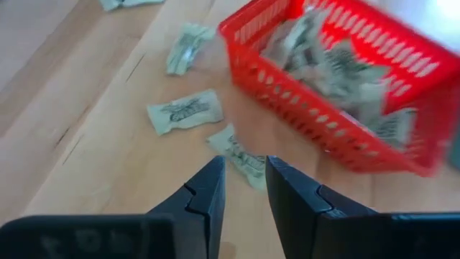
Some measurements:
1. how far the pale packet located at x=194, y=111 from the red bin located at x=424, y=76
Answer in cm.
18.1 centimeters
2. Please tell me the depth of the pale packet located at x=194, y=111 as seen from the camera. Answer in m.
0.176 meters
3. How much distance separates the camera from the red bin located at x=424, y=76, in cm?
18.2 centimeters
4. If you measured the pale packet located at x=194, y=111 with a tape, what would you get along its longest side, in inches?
2.1 inches
